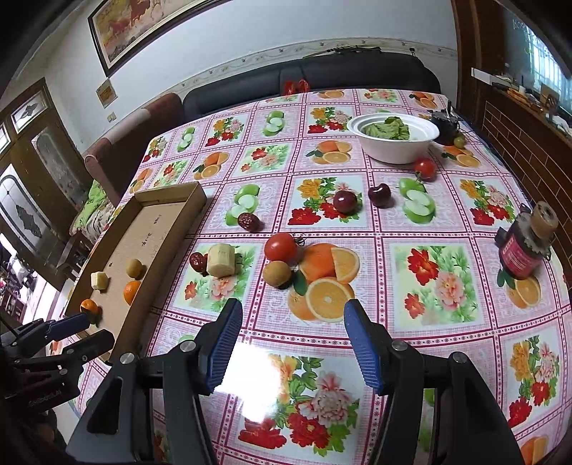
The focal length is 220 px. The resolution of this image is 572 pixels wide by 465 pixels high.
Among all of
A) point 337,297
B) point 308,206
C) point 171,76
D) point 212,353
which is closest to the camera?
point 212,353

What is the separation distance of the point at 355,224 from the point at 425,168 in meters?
0.140

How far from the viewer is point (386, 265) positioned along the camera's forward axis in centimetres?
21.1

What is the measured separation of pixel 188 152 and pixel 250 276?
0.410 metres

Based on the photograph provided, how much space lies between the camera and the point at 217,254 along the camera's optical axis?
0.770 feet

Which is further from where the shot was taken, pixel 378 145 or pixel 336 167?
pixel 336 167

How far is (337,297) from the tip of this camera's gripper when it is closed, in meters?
0.087

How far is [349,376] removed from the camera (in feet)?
0.507

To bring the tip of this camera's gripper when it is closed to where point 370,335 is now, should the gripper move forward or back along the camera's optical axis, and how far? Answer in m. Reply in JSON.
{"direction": "back", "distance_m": 0.047}

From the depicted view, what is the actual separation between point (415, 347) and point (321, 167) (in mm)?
281

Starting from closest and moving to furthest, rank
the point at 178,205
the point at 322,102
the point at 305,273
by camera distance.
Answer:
the point at 305,273 < the point at 178,205 < the point at 322,102

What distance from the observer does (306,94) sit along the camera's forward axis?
0.451m

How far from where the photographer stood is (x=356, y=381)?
150 millimetres

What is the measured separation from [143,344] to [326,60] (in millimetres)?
1605

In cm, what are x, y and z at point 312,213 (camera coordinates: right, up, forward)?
(2.7, 4.3, 27.9)

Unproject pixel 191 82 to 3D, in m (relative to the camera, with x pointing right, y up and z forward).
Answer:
(-0.852, 1.388, 1.334)

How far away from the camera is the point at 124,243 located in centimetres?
33.5

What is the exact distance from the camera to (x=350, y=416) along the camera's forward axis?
13.1 cm

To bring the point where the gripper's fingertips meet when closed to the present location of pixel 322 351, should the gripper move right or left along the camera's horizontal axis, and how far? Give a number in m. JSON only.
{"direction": "right", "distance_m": 0.025}

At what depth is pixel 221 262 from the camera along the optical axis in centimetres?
23.0

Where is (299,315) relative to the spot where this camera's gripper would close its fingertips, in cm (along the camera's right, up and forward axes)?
(0.6, -2.9, 7.1)

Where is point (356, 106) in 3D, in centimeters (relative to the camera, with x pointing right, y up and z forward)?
(14.7, 31.6, 40.9)

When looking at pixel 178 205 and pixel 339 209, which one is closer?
pixel 339 209

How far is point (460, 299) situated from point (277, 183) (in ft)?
0.951

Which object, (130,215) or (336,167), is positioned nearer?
(336,167)

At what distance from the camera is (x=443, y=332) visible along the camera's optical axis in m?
0.154

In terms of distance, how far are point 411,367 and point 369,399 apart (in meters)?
0.112
